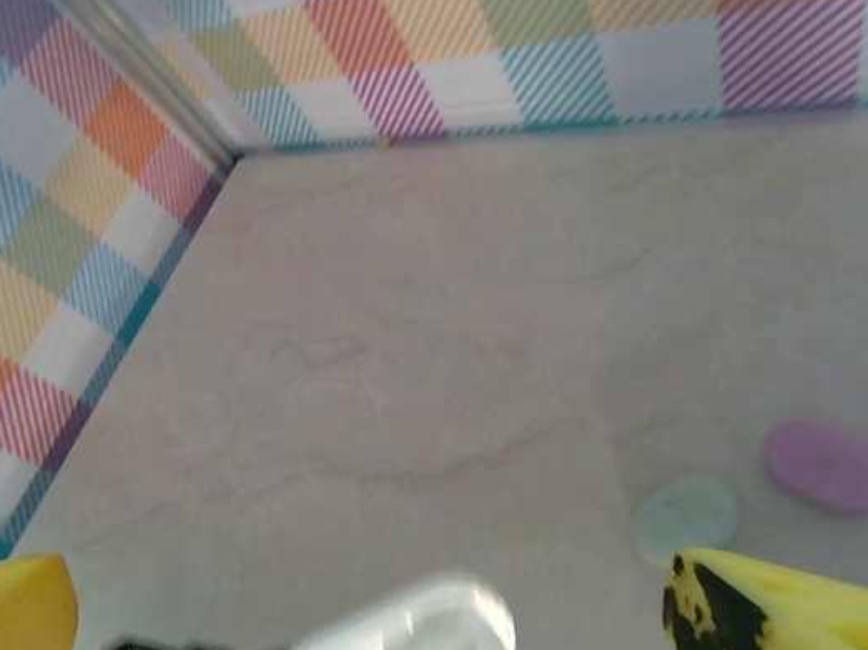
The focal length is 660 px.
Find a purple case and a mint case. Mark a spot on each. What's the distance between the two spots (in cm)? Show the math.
Purple case: at (827, 467), depth ≈ 34.6 cm
Mint case: at (685, 517), depth ≈ 36.6 cm
Difference across the image ≈ 7.3 cm
Depth difference = 36.6 − 34.6 = 2.0 cm
Straight-line distance = √(difference across the image² + depth difference²) = √(7.3² + 2.0²) = 7.6 cm
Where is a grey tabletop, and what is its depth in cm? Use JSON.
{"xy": [464, 321], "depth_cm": 54.5}
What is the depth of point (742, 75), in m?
0.51
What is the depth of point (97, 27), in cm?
73.3
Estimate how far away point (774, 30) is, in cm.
46.8
